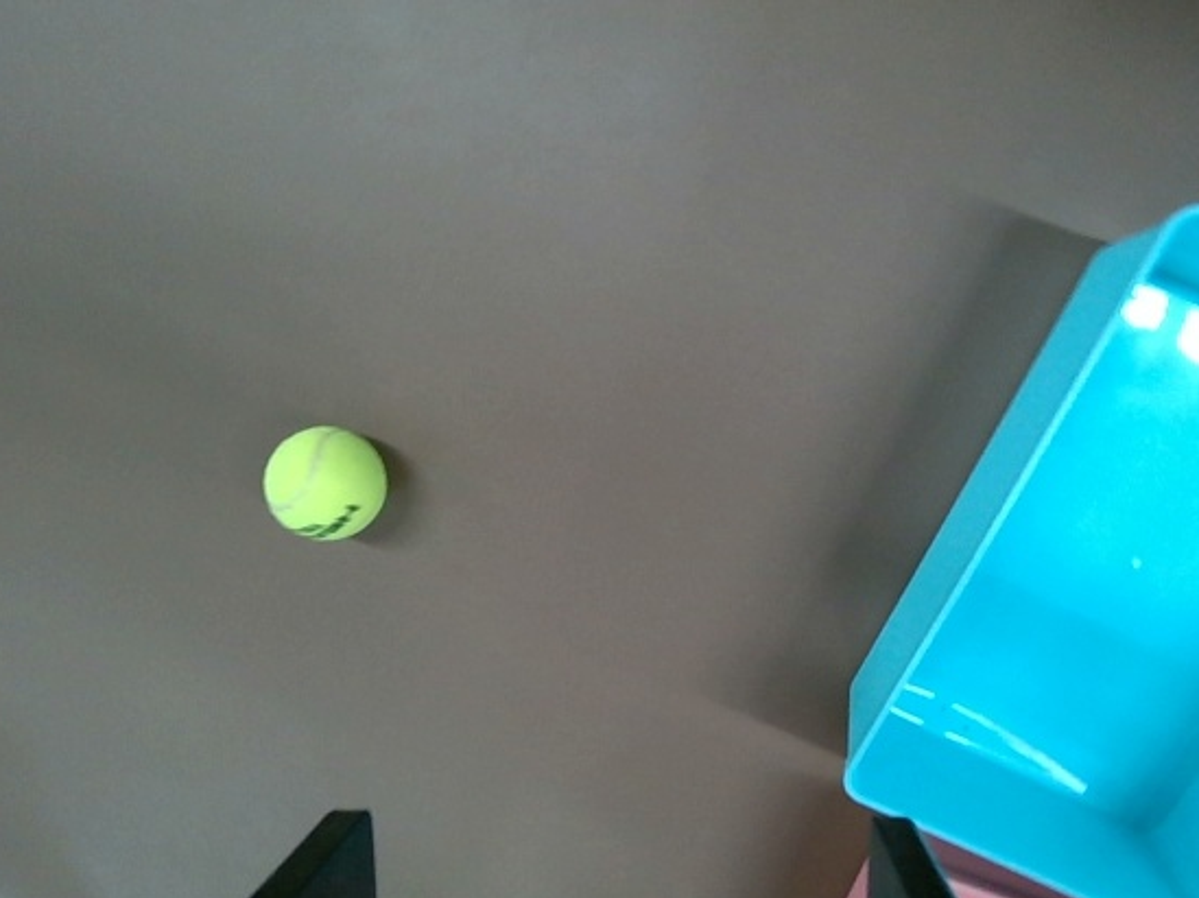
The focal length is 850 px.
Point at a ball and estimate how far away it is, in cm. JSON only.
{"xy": [326, 483], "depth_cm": 46.5}
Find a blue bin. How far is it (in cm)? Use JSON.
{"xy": [964, 634], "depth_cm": 51.4}
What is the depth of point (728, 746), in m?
0.544
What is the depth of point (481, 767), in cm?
56.3
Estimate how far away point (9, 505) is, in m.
0.541
